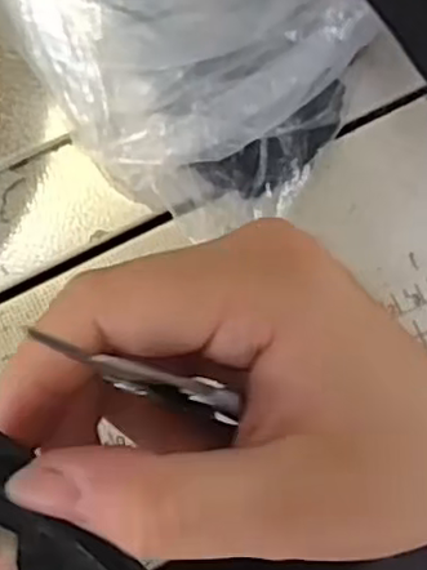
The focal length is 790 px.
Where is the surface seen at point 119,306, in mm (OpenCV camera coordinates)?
(-18, 5, 155)

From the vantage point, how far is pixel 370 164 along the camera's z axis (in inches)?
12.60

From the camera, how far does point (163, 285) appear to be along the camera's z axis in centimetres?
15.6

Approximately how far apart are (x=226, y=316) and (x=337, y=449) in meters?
0.035

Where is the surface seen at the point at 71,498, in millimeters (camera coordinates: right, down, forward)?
(-27, 40, 145)

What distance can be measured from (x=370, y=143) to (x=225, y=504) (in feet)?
0.684

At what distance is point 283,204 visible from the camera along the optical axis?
310mm

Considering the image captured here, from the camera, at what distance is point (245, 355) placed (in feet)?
0.507

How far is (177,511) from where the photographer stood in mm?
142

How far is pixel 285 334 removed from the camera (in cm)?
15.1

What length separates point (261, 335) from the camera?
0.499 feet

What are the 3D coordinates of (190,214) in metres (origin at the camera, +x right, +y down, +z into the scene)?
(-0.009, -0.026, 0.311)

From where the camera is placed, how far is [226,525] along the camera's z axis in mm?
146

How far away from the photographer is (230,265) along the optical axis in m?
0.159
